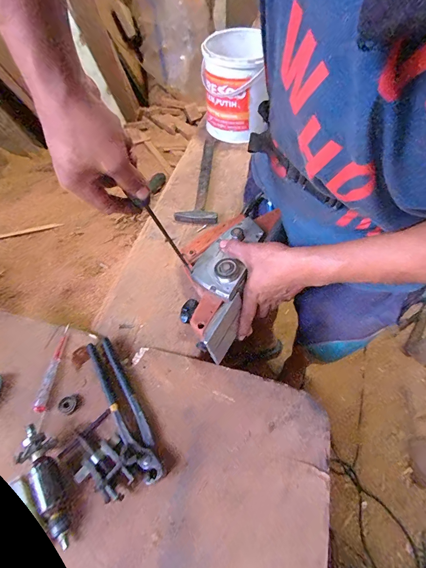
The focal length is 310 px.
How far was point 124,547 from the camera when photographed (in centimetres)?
35.5

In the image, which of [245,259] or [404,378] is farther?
[404,378]

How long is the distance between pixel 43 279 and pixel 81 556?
1.759 feet

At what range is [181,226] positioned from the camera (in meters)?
0.661

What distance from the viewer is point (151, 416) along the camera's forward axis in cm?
43.9

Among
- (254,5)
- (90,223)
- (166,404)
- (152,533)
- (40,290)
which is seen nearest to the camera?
(152,533)

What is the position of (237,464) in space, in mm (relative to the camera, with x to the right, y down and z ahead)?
(32, 235, 409)

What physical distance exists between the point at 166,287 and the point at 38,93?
36.8 cm

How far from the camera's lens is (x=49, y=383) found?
18.19 inches

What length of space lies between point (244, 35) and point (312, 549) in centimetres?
99.6

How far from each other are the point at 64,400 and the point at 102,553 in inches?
7.50

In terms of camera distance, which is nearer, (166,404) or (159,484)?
(159,484)

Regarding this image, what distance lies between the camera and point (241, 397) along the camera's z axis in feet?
1.497

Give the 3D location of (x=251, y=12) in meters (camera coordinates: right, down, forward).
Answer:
(0.228, -1.627, 1.880)

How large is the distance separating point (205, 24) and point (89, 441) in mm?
2003

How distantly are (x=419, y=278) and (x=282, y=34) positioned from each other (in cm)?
27.5

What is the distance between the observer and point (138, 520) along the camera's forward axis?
1.215ft

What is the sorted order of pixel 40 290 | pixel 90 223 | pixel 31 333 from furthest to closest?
pixel 90 223, pixel 40 290, pixel 31 333

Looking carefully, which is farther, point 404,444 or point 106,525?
point 404,444

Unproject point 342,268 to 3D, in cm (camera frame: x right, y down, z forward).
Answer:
(15.7, -1.8, 38.0)

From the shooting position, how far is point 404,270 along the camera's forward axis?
1.138ft

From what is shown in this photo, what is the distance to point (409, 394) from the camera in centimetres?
117.4

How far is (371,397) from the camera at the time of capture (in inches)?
48.52
